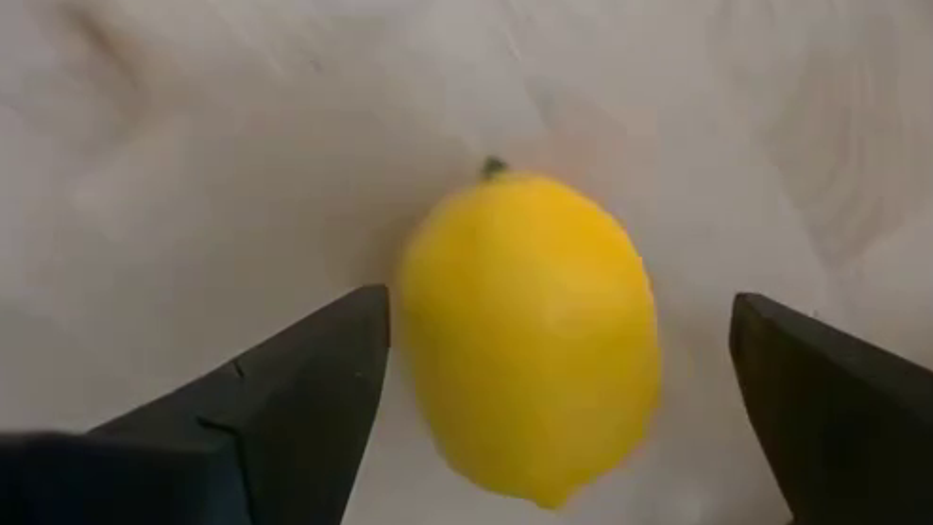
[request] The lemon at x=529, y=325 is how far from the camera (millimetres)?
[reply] 114 millimetres.
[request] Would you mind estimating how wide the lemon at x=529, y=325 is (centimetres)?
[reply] 5.5 centimetres.
